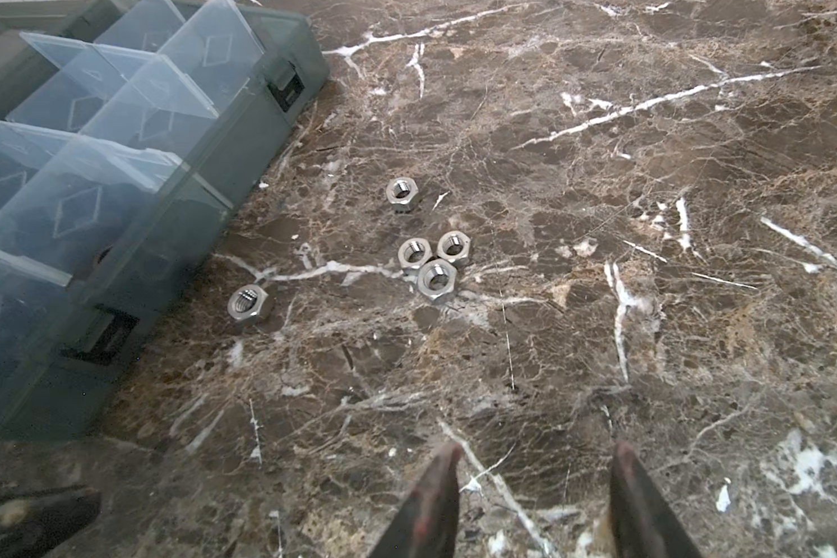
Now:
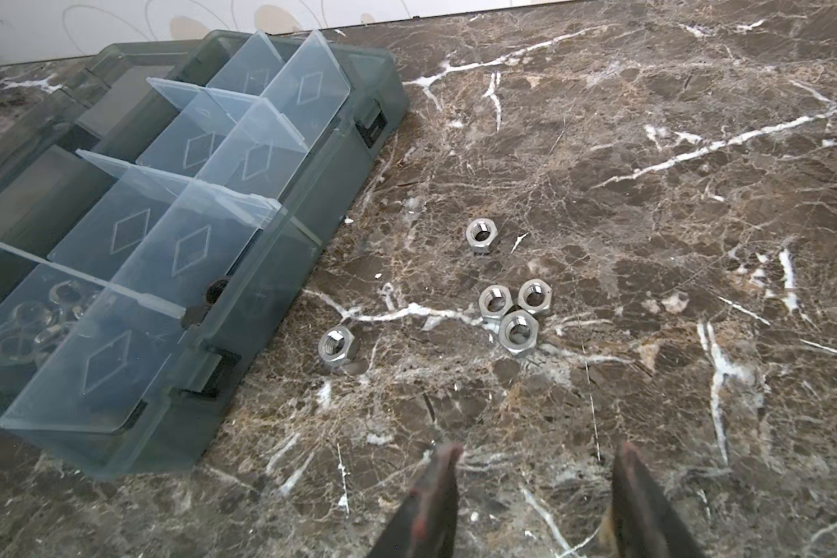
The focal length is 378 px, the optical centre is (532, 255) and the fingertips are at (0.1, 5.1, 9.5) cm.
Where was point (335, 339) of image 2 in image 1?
[247, 298]
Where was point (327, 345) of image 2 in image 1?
[238, 303]
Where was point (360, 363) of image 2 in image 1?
[275, 321]
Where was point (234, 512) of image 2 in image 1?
[132, 477]
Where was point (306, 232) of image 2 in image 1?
[213, 192]
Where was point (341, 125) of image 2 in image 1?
[250, 83]
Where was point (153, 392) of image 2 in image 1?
[28, 351]
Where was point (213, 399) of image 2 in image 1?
[107, 363]
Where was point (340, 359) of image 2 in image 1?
[251, 316]
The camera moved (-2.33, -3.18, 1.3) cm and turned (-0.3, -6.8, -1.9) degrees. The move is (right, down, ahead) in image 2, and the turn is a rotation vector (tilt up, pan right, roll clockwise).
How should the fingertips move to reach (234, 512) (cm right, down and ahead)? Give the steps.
In image 1: (132, 477)
Lens distortion: small
With the camera's turn undone = (132, 477) rotated by (0.3, 6.8, 1.9) degrees = (212, 440)
Parallax in y = 440 - 512 = -72 px
Pixels from centre = 440 - 255 = 185 px
Depth = (focal length * move down - pixels from centre * move ahead) / parallax = (378 * (-3.18) - 185 * 1.3) / (-72) = (-1202.04 - 240.5) / (-72) = -1442.54 / (-72) = 20.0 cm
Right of the camera: about -15.9 cm
Down from the camera: about 12.8 cm
Offset = (right, down, depth) - fingertips = (-15.9, 12.8, 20.0) - (0.1, 5.1, 9.5) = (-16.0, 7.7, 10.5) cm
Between the fingers? no
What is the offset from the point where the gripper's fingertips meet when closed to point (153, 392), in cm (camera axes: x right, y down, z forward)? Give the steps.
In image 1: (28, 351)
Lens distortion: small
With the camera's turn undone = (28, 351) rotated by (0.3, 6.8, 1.9) degrees = (134, 323)
Parallax in y = 323 - 392 = -69 px
Pixels from centre = 323 - 255 = 68 px
Depth = (focal length * move down - pixels from centre * move ahead) / parallax = (378 * (-3.18) - 68 * 1.3) / (-69) = (-1202.04 - 88.4) / (-69) = -1290.44 / (-69) = 18.7 cm
Right of the camera: about -18.8 cm
Down from the camera: about 6.4 cm
Offset = (right, down, depth) - fingertips = (-18.8, 6.4, 18.7) - (0.1, 5.1, 9.5) = (-18.9, 1.3, 9.2) cm
Between the fingers? no
